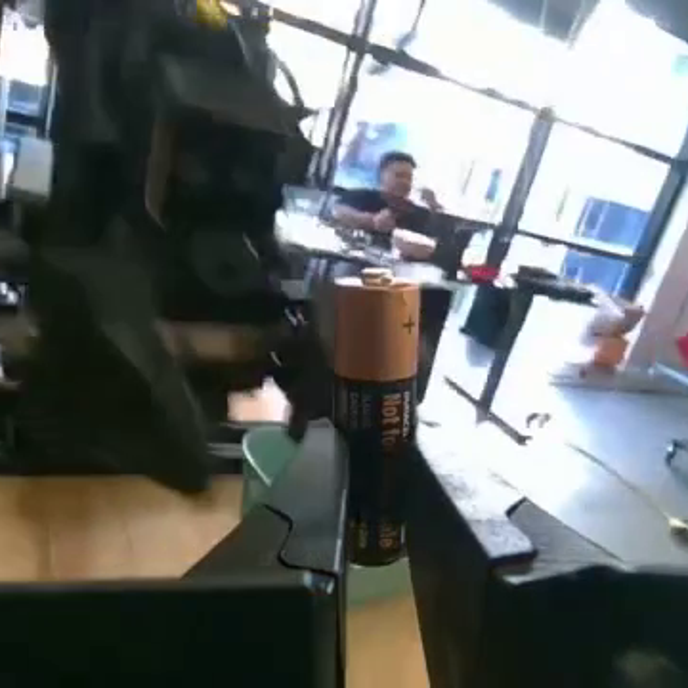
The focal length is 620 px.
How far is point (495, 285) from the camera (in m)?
2.692
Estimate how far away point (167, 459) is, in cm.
14.4
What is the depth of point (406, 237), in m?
2.632
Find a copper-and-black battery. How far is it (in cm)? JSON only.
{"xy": [373, 297], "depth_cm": 9.2}
